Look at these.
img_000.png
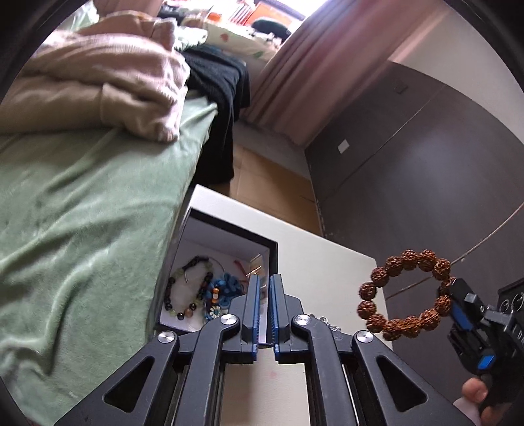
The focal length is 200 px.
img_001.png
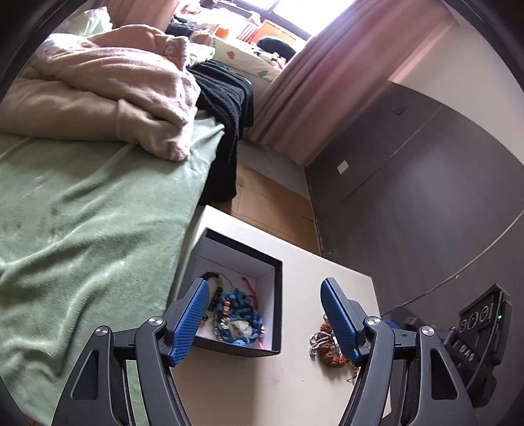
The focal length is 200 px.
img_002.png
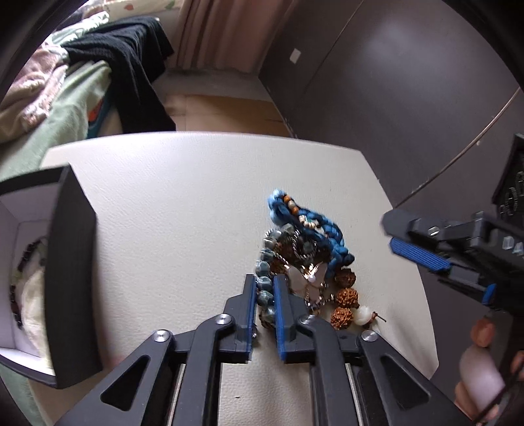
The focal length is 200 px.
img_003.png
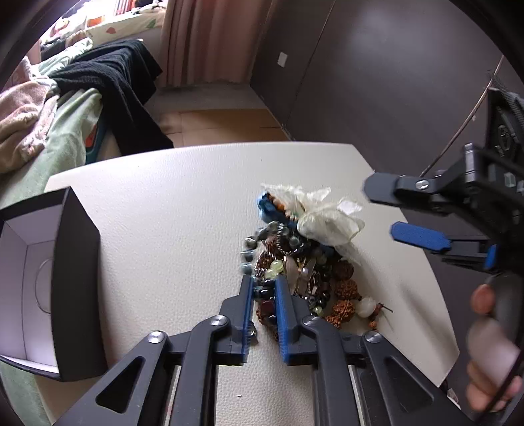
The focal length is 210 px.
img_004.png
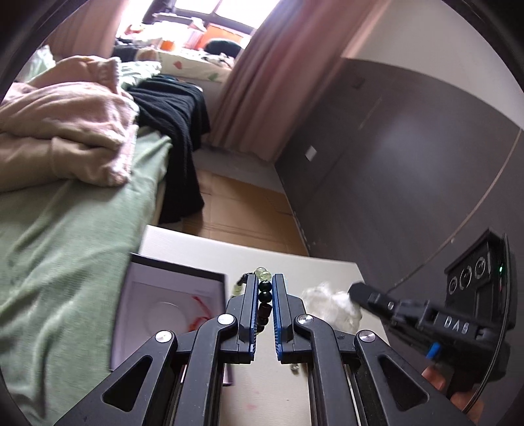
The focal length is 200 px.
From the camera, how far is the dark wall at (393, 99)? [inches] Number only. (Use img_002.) 18.1
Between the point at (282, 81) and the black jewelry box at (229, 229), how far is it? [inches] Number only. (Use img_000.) 55.3
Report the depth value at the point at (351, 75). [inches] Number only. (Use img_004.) 38.6
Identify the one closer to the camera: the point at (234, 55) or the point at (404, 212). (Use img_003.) point at (404, 212)
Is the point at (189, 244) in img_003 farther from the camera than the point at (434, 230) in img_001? nope
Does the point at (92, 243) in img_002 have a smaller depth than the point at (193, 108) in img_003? yep
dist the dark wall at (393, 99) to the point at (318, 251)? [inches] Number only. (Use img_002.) 26.3
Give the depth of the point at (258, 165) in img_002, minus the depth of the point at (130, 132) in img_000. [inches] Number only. -2.4
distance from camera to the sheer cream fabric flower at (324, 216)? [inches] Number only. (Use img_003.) 5.0
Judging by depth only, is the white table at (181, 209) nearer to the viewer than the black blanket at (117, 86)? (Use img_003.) yep
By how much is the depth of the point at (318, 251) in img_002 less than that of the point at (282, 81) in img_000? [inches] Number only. 39.5
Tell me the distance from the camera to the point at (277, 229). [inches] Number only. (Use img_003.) 5.7
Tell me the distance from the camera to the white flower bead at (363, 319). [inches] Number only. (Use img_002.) 5.5
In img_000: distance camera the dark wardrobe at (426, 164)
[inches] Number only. 25.7
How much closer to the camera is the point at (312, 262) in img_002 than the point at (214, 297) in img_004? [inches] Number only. 3.0
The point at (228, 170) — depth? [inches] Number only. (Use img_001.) 29.9
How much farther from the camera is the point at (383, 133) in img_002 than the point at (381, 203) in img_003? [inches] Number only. 17.1
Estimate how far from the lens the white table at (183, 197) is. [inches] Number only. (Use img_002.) 5.9
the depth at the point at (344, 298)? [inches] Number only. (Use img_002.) 5.6
